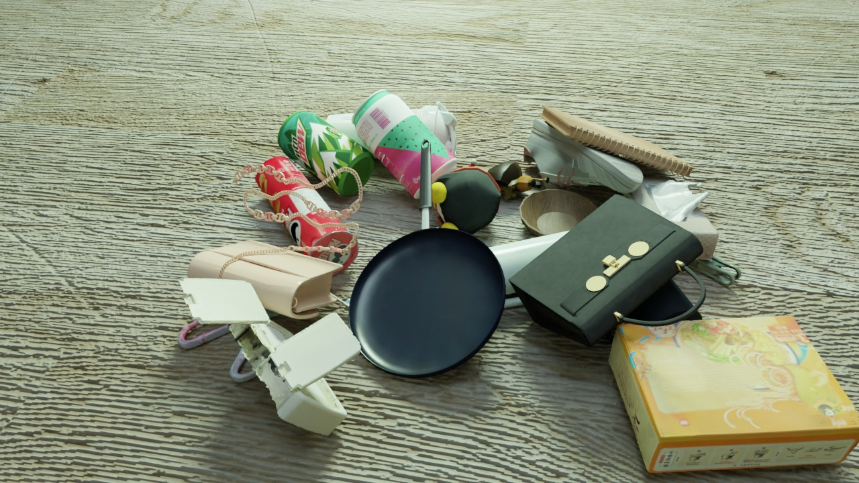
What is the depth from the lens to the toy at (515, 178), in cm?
95.5
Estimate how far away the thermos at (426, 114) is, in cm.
104.2
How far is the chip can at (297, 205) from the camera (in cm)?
89.9
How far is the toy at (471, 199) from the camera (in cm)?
90.3
